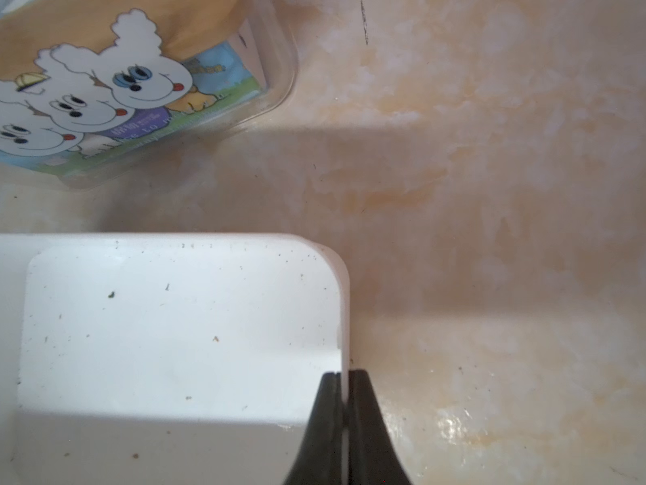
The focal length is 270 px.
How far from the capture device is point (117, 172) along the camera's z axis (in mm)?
186

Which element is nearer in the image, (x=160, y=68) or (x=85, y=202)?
(x=160, y=68)

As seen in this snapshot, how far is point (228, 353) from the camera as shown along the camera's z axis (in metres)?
0.146

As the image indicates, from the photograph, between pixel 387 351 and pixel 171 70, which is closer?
pixel 171 70

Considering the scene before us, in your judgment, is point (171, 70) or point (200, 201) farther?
point (200, 201)

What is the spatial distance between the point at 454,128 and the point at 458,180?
0.027m

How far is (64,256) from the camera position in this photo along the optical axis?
0.163 meters

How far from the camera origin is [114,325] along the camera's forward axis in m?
0.156

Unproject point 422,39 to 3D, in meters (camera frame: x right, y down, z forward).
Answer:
(0.058, -0.110, 0.151)

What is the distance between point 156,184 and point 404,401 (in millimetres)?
195

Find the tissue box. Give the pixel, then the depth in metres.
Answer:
(122, 89), 0.124 metres

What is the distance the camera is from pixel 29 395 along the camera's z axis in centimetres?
16.0

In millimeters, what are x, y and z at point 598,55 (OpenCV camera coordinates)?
(149, -94, 134)

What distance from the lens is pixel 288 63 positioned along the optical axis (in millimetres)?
165

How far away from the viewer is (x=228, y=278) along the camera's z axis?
149 mm

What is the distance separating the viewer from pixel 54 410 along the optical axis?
6.18 inches

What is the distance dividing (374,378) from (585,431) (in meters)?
0.111

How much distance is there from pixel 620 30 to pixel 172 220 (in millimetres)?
275
